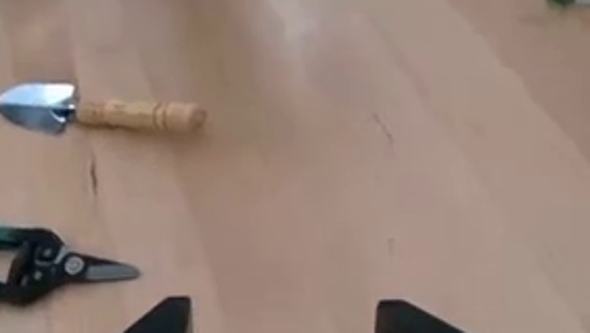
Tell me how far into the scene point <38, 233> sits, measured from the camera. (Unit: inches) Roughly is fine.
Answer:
15 in.
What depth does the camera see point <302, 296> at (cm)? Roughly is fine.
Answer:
32 cm.
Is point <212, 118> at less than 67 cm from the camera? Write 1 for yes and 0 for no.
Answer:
1
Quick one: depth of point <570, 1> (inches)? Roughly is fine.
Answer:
15 in.
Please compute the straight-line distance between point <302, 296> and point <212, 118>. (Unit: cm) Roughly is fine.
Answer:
13 cm.
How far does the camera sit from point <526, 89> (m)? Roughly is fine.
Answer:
0.36 m.
